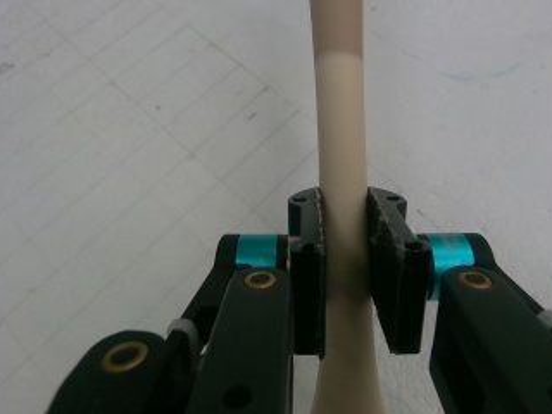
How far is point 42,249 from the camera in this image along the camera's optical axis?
0.514ft

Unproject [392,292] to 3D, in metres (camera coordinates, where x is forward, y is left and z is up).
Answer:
(0.077, -0.025, -0.018)

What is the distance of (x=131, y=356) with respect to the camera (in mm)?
58

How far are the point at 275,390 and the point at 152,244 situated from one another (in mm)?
119

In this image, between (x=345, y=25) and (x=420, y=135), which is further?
(x=420, y=135)

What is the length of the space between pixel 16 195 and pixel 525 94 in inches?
9.00

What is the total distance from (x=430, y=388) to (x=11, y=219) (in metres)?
0.176

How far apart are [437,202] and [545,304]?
5.4 centimetres

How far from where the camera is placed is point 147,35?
193 millimetres

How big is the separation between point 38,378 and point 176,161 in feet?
0.313

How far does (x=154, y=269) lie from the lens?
0.151 meters

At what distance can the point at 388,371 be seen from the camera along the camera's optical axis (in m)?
0.128

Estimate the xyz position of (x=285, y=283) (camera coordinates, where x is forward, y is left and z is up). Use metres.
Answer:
(0.069, -0.002, -0.014)

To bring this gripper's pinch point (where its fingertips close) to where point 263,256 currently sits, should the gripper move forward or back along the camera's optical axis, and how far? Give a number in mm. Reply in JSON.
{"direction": "back", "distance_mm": 28}

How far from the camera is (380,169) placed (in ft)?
0.511

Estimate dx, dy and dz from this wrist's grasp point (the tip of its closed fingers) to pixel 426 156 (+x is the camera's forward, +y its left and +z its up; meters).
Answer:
(0.045, -0.047, 0.030)

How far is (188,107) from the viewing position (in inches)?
6.89

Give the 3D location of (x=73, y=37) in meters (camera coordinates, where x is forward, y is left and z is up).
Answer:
(0.196, 0.102, 0.086)

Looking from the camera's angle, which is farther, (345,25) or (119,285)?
(119,285)

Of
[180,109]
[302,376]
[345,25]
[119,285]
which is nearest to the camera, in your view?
[345,25]

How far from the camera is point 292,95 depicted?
0.173 meters

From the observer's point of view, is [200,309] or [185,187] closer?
[200,309]

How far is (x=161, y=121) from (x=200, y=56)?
0.040m

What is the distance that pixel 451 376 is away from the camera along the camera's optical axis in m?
0.065

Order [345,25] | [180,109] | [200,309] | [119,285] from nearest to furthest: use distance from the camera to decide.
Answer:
1. [200,309]
2. [345,25]
3. [119,285]
4. [180,109]

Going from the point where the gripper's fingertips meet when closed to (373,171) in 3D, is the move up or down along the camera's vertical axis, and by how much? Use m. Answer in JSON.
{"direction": "up", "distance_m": 0.023}

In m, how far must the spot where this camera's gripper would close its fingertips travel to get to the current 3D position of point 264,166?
0.060
